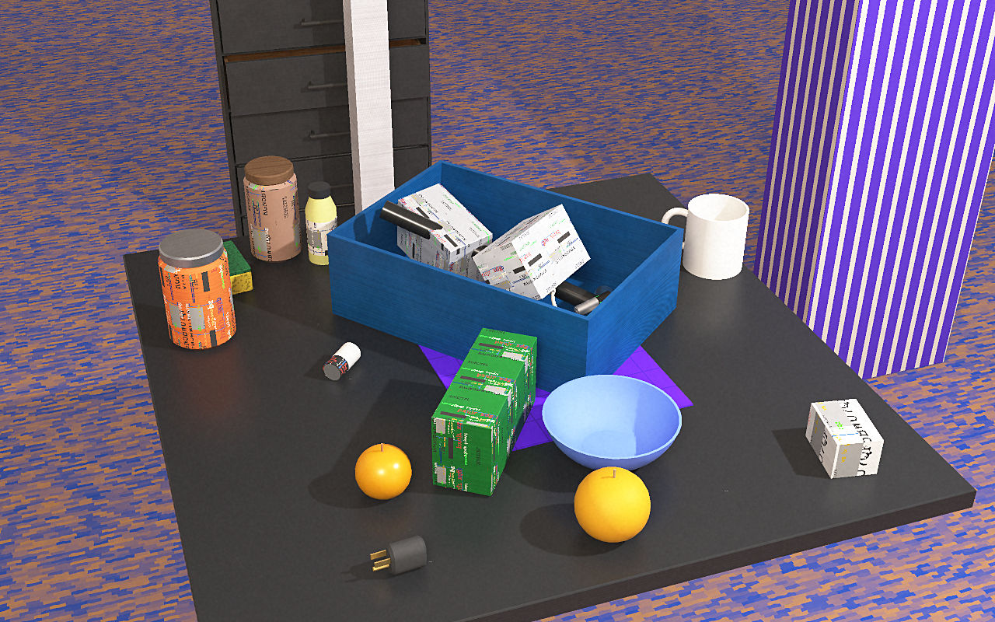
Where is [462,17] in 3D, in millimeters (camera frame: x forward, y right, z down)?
(4985, -140, -1162)

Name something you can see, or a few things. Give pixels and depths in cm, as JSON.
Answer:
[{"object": "jar", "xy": [197, 289], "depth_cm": 154.8}, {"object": "battery", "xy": [591, 304], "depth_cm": 158.7}]

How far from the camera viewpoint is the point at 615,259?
1.704 metres

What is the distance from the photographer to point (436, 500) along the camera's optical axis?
4.467 feet

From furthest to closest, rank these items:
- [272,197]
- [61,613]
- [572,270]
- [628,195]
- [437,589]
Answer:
[61,613], [628,195], [272,197], [572,270], [437,589]

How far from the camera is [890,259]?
273.8 centimetres

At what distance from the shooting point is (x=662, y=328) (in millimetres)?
1653

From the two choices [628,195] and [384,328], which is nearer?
[384,328]

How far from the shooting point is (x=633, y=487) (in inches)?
50.33

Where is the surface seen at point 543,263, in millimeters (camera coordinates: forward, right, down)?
(1524, 56, -57)

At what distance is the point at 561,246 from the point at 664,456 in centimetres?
29.8

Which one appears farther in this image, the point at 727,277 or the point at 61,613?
the point at 61,613

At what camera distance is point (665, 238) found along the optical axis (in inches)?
64.74

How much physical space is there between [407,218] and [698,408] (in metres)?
0.441

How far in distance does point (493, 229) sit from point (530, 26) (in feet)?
10.699

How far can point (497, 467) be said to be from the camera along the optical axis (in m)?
1.373

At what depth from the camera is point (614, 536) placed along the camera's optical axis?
50.22 inches

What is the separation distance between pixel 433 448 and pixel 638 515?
0.234m
